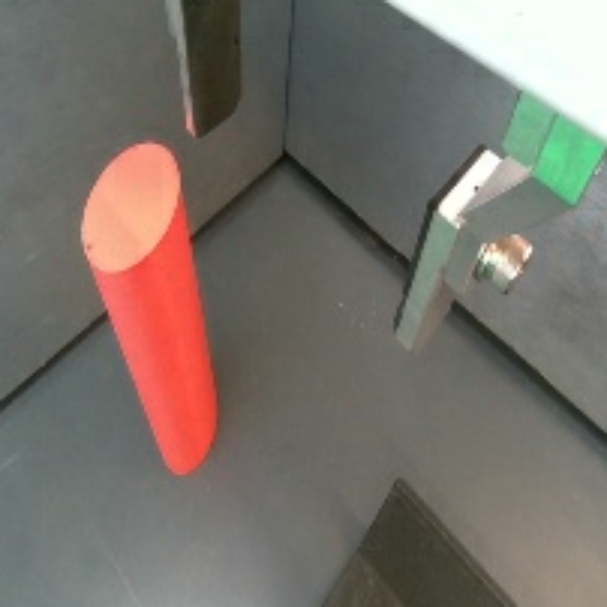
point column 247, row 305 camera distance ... 34.8 centimeters
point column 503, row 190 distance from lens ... 10.1 centimeters
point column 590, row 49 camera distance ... 6.4 centimeters
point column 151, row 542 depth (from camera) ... 27.0 centimeters
